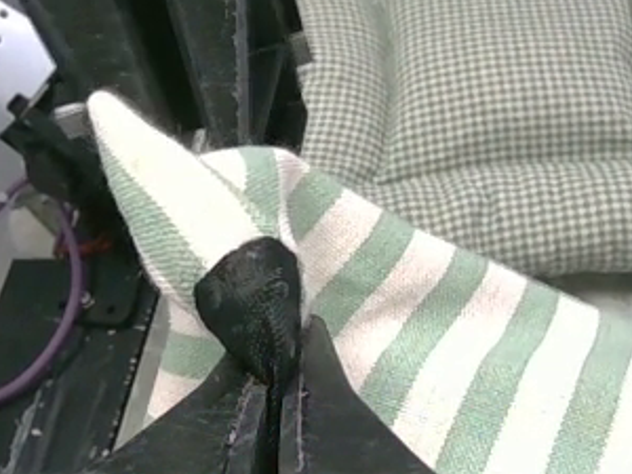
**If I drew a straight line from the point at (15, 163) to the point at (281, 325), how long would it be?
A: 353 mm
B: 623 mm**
B

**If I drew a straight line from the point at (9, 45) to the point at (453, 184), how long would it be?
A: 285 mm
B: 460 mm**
A

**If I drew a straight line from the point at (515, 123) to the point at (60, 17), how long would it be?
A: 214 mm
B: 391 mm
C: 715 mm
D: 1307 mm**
B

